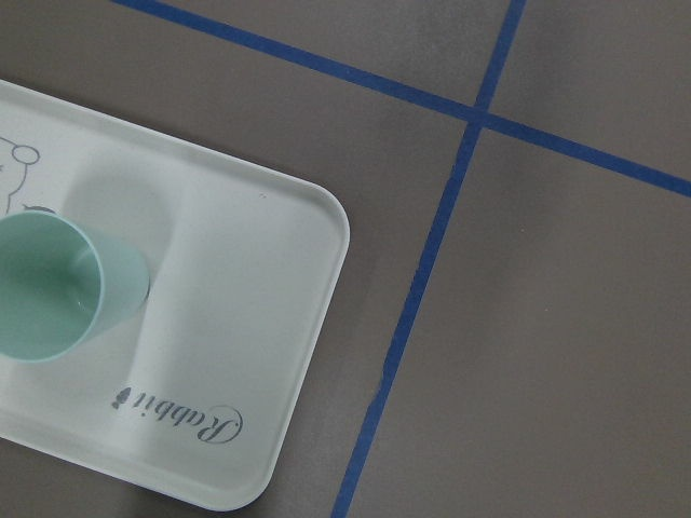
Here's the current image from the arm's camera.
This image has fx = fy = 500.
Question: Check whether the distance from the camera to the cup exceeds 15 centimeters. (Y/N)
Answer: Y

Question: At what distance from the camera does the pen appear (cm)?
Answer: can't see any pen

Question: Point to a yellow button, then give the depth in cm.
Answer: not in this picture

